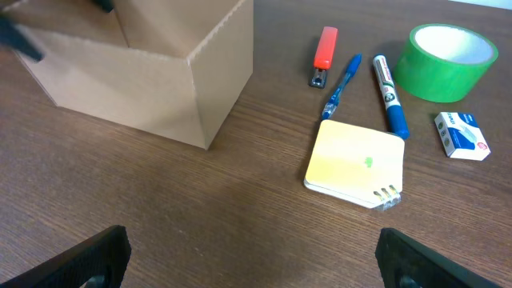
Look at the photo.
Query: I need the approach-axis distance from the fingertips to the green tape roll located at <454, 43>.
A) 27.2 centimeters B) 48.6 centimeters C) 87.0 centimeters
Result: A) 27.2 centimeters
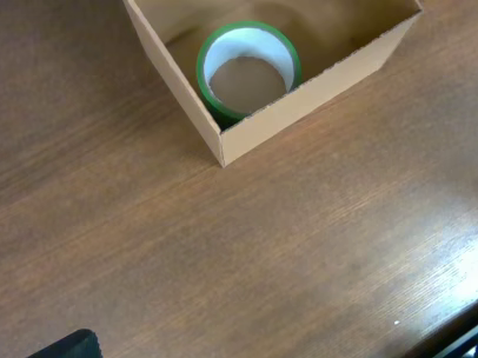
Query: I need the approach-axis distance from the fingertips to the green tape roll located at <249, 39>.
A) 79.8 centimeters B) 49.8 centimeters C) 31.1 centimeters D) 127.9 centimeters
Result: C) 31.1 centimeters
